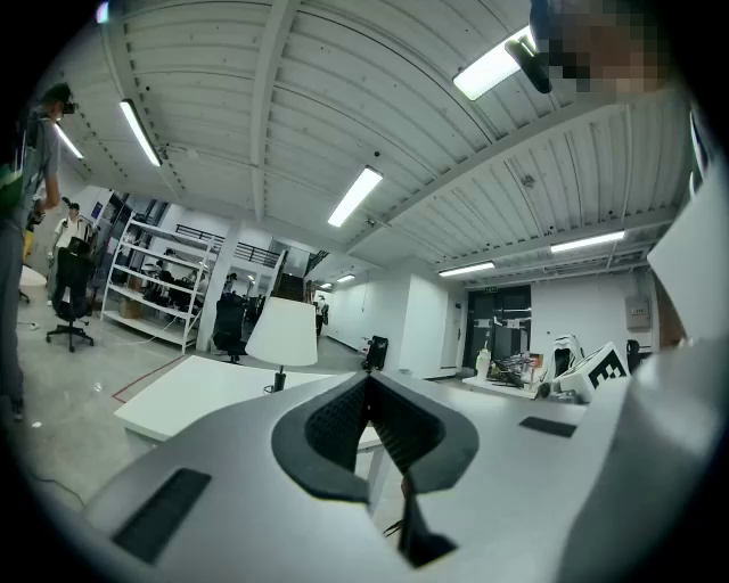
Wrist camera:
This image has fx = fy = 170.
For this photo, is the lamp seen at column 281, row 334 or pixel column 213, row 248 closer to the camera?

lamp seen at column 281, row 334

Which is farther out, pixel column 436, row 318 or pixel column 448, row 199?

pixel column 436, row 318

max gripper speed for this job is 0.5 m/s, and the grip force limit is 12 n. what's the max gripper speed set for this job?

0.5 m/s

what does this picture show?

it's a fisheye view from a gripper in a large indoor workspace, with a white table and lamp in front and shelves, chairs and people further back.

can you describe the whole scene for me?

the camera looks out over a gripper into a bright industrial-style room with a white corrugated ceiling and long light fixtures. a white table with a white-shaded lamp sits ahead, with a white shelving unit, office chairs and a few people to the left. on the right there's another table with assorted items on it, near a dark-framed glass door.

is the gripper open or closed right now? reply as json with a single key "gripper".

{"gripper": "open"}

